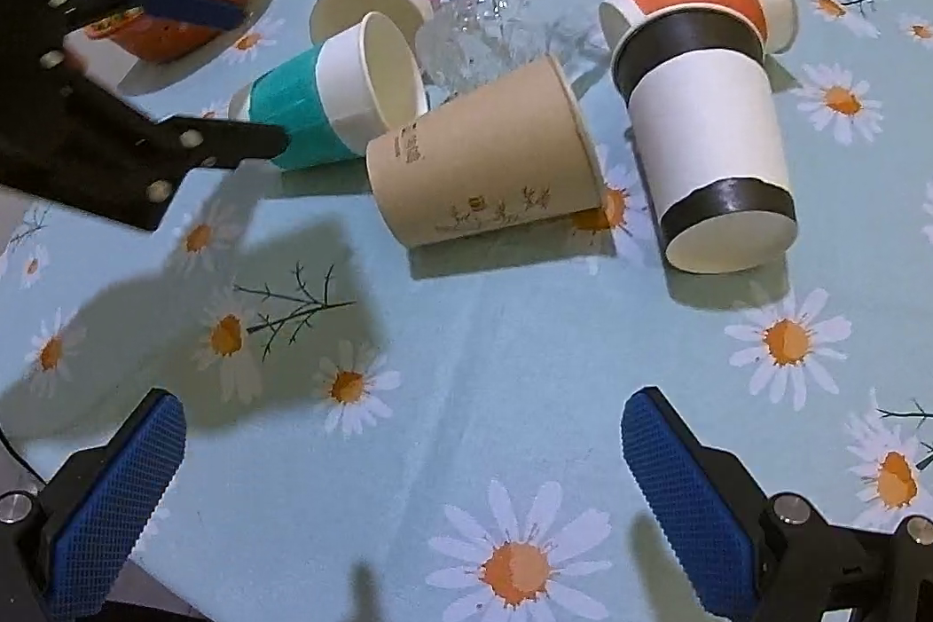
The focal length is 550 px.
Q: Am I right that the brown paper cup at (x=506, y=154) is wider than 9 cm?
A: No
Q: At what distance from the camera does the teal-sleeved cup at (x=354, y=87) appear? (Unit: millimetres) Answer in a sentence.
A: In this image, the depth of the teal-sleeved cup at (x=354, y=87) is roughly 240 mm.
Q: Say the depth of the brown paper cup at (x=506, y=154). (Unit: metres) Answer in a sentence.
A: From the lens, the brown paper cup at (x=506, y=154) is about 0.198 m away.
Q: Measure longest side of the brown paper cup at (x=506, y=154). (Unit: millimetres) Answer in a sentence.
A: Lengthwise, the brown paper cup at (x=506, y=154) comes in at around 86 mm.
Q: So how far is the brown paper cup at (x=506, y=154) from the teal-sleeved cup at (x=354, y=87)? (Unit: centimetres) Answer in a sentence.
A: The distance from the brown paper cup at (x=506, y=154) to the teal-sleeved cup at (x=354, y=87) is 8.3 cm.
